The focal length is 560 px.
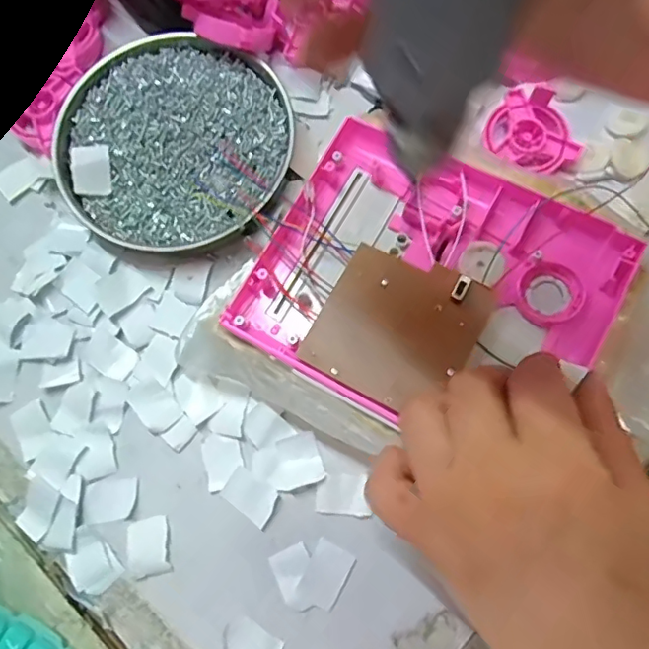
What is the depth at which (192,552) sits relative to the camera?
0.937 ft

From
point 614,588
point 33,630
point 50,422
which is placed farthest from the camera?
point 50,422

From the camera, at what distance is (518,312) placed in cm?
27.4

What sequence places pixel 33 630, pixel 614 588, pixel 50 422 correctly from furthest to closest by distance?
1. pixel 50 422
2. pixel 33 630
3. pixel 614 588

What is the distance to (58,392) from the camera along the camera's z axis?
1.011 ft

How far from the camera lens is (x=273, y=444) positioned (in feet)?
0.971

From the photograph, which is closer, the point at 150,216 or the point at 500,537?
the point at 500,537

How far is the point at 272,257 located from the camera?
288 millimetres

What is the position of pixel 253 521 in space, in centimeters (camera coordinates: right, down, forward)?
(-3.6, 10.1, 28.7)

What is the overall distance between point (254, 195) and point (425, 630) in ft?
0.807

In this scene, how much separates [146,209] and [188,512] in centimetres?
17.2

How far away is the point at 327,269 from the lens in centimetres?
30.1

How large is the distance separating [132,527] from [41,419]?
0.078 m

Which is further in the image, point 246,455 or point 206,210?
point 206,210

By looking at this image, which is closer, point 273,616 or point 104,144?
point 273,616

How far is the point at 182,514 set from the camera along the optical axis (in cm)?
29.1

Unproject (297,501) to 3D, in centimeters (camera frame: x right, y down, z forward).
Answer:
(-1.4, 9.2, 28.9)

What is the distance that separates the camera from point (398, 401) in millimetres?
261

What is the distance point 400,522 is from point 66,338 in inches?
8.35

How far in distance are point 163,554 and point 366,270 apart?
178mm

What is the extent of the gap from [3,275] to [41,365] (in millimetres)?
64

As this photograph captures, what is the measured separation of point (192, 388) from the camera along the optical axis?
0.306 m

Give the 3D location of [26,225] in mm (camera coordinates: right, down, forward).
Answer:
(-181, -60, 339)
